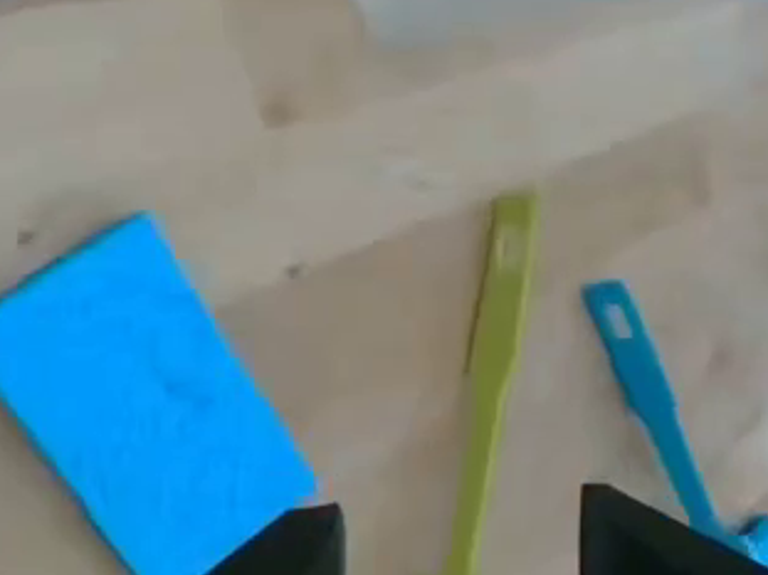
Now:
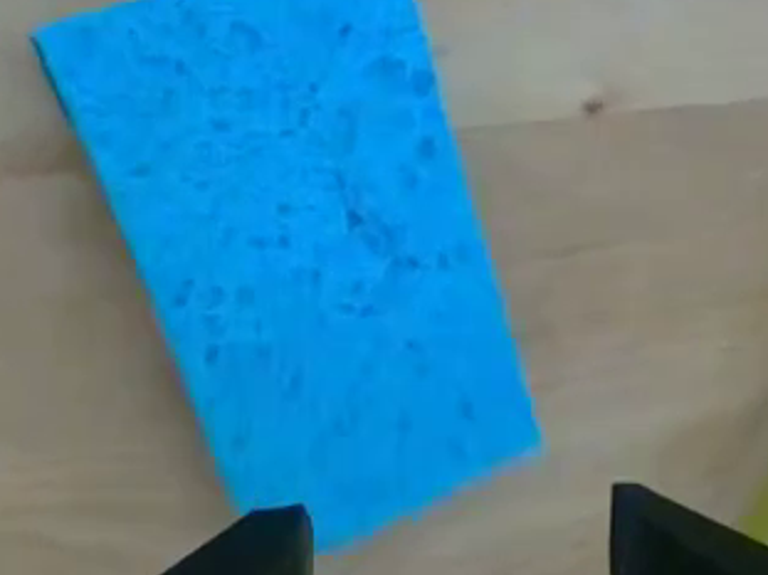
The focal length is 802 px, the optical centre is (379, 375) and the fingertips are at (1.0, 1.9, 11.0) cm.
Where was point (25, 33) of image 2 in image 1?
out of view
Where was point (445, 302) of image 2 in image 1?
[233, 414]
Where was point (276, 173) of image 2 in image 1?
[113, 368]
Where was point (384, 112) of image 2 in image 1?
[168, 318]
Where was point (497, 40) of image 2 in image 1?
[224, 250]
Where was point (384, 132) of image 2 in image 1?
[170, 329]
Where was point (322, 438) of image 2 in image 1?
[174, 519]
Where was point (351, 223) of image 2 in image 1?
[165, 384]
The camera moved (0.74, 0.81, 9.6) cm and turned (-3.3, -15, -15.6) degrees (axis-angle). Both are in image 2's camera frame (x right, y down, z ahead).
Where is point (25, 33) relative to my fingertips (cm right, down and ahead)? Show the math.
In image 1: out of view, so can't triangulate
Estimated depth: about 12.7 cm
Right of the camera = (x - centre x) * depth / focal length = (25 - 379) * 12.7 / 802 = -5.6 cm
Down from the camera = (y - centre y) * depth / focal length = (33 - 375) * 12.7 / 802 = -5.4 cm
From the fingertips = (right, down, depth) - fingertips = (-5.6, -5.4, 12.7) - (1.0, 1.9, 11.0) = (-6.6, -7.3, 1.7) cm
If I closed now, would that point be between the fingertips? no
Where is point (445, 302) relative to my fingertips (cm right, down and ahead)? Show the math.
In image 1: (233, 414)
Lens distortion: small
Without the rotation = (233, 414) rotated by (3.3, 15, 15.6) degrees = (443, 356)
Shift in y = 356 - 302 = 54 px
Pixels from centre = 356 - 375 = -19 px
Depth = (focal length * move down - pixels from centre * move ahead) / shift = (802 * 0.81 - (-19) * 9.6) / 54 = (649.62 - (-182.4)) / 54 = 832.02 / 54 = 15.4 cm
Right of the camera = (x - centre x) * depth / focal length = (445 - 379) * 15.4 / 802 = 1.3 cm
Down from the camera = (y - centre y) * depth / focal length = (302 - 375) * 15.4 / 802 = -1.4 cm
From the fingertips = (right, down, depth) - fingertips = (1.3, -1.4, 15.4) - (1.0, 1.9, 11.0) = (0.3, -3.3, 4.4) cm
If I closed now, would that point be between the fingertips? no
